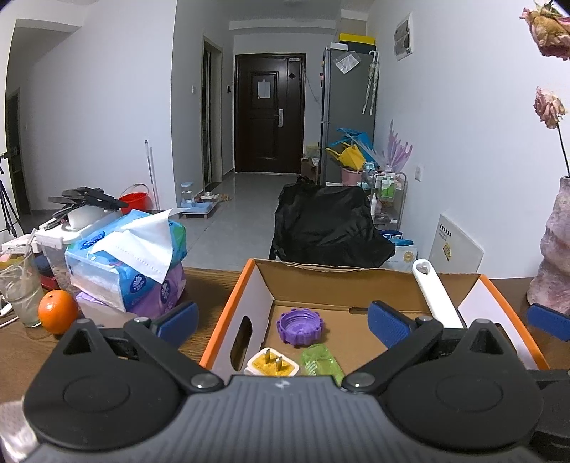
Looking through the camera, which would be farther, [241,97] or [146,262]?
[241,97]

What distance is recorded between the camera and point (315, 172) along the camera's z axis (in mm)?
3612

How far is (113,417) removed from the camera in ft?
0.126

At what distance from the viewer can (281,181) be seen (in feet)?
12.864

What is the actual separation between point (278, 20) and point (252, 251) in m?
3.696

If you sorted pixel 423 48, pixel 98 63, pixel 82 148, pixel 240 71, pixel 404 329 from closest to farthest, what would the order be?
pixel 404 329, pixel 423 48, pixel 98 63, pixel 82 148, pixel 240 71

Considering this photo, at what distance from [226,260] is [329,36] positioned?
12.817ft

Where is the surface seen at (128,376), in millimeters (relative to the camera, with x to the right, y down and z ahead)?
(-40, 36, 53)

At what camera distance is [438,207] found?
49.61 inches

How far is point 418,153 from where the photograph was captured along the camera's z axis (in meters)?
1.512

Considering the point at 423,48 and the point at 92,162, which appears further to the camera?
the point at 92,162

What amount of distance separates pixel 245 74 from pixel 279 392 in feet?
15.298

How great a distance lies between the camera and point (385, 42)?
6.105 feet

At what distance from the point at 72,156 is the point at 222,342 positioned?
10.825 ft

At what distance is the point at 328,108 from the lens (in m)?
2.456

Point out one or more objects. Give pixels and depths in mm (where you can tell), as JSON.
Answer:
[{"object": "glass", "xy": [17, 287]}, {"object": "white lint brush", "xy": [437, 295], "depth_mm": 261}, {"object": "purple lid", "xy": [300, 327], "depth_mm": 291}, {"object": "green bottle", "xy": [321, 361], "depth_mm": 235}, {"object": "open cardboard box", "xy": [248, 295], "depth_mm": 288}, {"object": "white-and-yellow plug adapter", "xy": [272, 364], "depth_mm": 207}]

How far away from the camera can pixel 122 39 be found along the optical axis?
1736 mm

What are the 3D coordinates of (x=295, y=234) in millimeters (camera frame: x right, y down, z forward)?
(53, -17, 1302)
